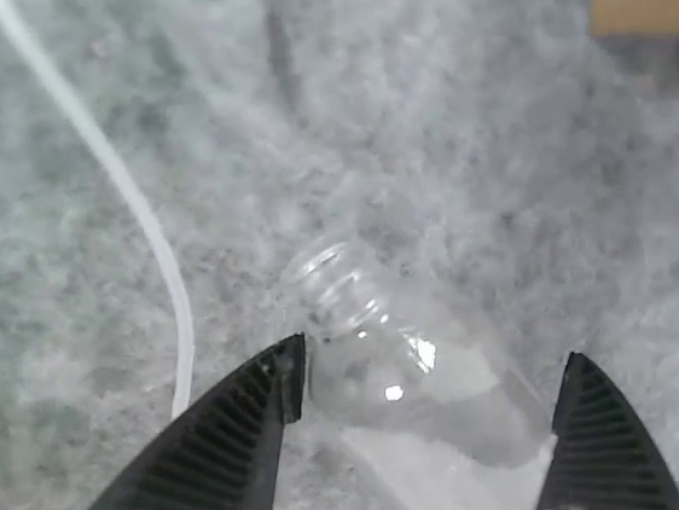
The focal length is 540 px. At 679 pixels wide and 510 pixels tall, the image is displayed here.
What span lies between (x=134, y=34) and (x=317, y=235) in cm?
5.6

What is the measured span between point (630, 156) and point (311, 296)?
3.33 inches

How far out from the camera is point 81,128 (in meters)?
0.119

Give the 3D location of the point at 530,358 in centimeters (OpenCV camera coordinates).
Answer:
(5.2, 2.8, 14.5)

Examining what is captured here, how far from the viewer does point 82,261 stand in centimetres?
12.8

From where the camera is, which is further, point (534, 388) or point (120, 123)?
point (534, 388)

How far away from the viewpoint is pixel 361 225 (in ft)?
0.427

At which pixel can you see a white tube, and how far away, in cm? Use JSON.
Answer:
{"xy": [122, 180], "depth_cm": 12.3}

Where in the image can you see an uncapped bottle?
(417, 377)

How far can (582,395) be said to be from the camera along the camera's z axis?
10.6cm

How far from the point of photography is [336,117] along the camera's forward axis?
121mm

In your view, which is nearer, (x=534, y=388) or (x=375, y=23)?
(x=375, y=23)

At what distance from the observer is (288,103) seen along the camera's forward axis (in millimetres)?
120

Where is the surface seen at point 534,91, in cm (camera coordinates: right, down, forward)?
(4.4, -3.7, 12.3)

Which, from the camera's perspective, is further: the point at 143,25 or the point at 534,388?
the point at 534,388

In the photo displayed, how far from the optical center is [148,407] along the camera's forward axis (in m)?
0.142

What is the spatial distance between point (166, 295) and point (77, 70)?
0.051 metres

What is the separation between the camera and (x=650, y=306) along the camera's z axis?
14.3cm

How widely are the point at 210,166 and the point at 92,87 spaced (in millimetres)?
28
